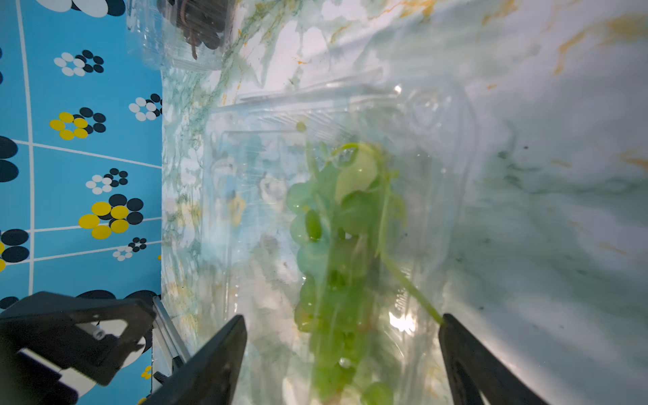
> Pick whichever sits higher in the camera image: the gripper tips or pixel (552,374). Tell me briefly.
In the camera image, the gripper tips appear higher than pixel (552,374).
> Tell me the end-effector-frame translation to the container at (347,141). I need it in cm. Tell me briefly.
Estimate: 0.6 centimetres right, 5.2 centimetres up and 8.8 centimetres forward.
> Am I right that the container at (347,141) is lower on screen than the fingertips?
No.
